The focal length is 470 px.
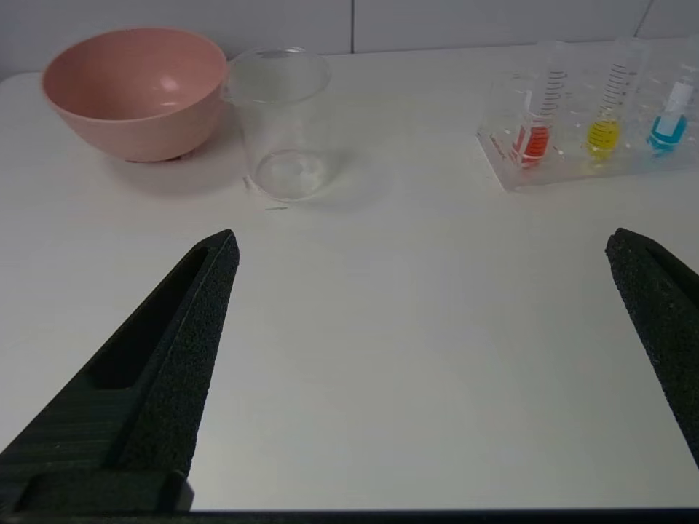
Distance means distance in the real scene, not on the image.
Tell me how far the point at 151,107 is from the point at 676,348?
1.639ft

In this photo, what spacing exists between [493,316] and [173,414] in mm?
304

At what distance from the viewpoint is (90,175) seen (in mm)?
446

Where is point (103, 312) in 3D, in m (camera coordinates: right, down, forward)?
(-0.181, 0.037, 0.361)

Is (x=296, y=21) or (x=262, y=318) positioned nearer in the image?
(x=262, y=318)

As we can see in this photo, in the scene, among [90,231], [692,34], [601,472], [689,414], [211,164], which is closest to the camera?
[689,414]

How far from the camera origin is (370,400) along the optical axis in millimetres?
317

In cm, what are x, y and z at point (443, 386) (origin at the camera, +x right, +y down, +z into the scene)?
(6.5, 8.6, 32.2)

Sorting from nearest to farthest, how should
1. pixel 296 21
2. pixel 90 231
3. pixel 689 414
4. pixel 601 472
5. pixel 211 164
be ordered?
pixel 689 414
pixel 601 472
pixel 90 231
pixel 211 164
pixel 296 21

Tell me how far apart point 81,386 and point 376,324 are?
283 millimetres

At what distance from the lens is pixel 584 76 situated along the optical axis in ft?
1.734

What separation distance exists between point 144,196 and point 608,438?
1.359 feet

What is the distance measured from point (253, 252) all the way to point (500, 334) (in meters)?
0.206

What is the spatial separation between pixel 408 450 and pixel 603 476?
0.124m

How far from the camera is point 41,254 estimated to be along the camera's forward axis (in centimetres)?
39.4

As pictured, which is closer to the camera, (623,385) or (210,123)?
(623,385)

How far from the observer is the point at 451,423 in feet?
1.006

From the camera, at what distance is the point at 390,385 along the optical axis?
1.061 feet

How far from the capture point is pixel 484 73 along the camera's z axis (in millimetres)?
535

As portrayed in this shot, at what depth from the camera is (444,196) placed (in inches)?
16.77

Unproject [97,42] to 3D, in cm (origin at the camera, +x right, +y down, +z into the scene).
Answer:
(-22.7, -19.9, 44.2)

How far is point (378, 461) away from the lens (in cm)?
29.5

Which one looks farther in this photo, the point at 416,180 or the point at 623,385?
the point at 416,180
